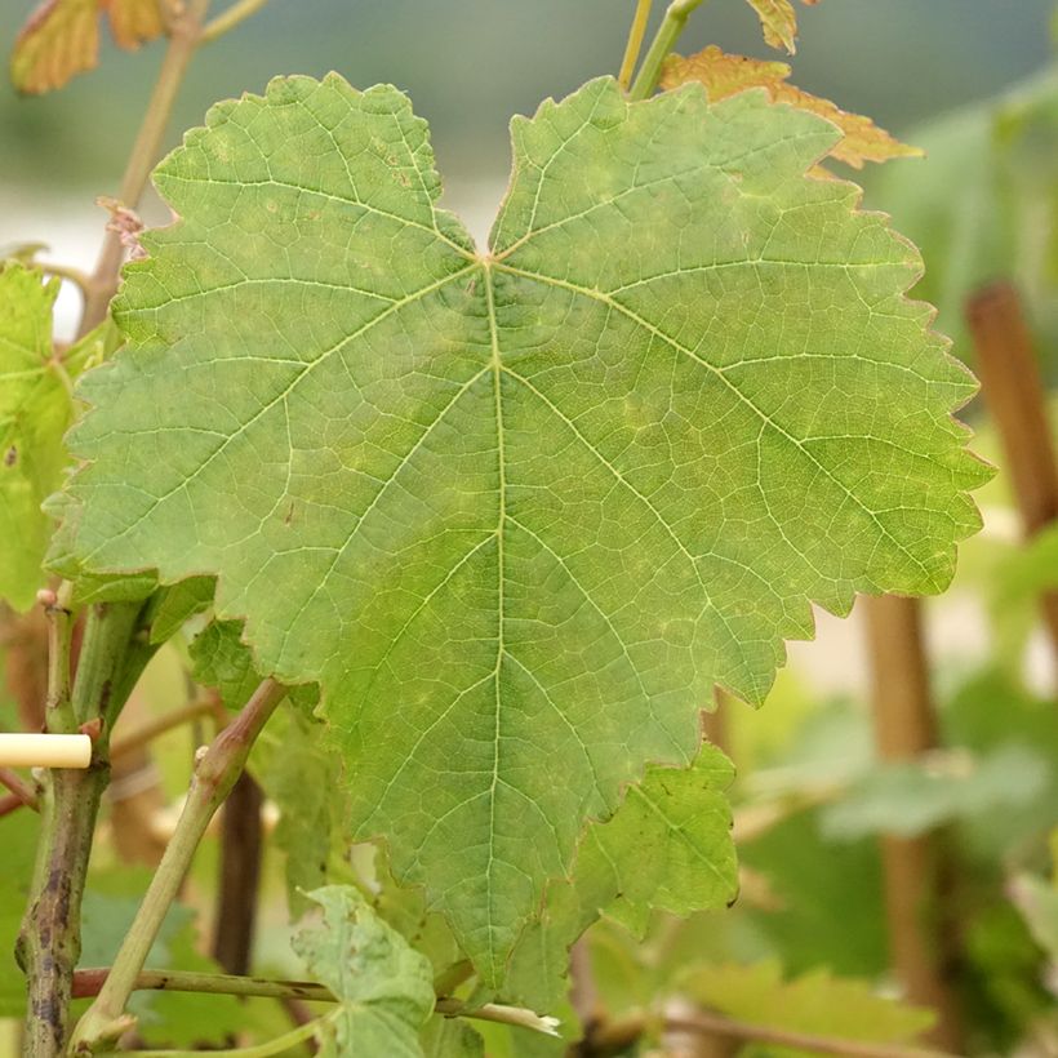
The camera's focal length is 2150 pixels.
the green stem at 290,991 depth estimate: 30.3 cm
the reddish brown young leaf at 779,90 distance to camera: 34.7 cm
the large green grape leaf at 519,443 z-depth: 31.1 cm
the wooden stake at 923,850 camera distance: 75.5 cm
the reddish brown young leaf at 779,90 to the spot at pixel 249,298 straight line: 9.7 cm
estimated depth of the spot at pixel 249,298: 30.7 cm
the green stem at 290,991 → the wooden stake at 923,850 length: 48.5 cm
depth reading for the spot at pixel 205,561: 29.9 cm
